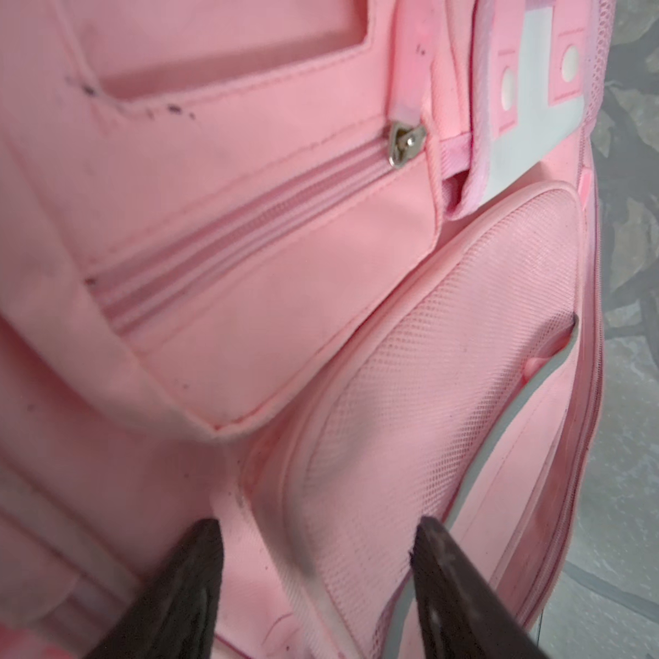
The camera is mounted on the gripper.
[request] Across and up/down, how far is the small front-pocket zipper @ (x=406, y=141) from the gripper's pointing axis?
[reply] 24 mm to the right and 85 mm up
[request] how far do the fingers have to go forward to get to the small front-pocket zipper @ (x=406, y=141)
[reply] 48 mm
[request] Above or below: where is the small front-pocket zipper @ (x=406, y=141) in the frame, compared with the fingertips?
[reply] above
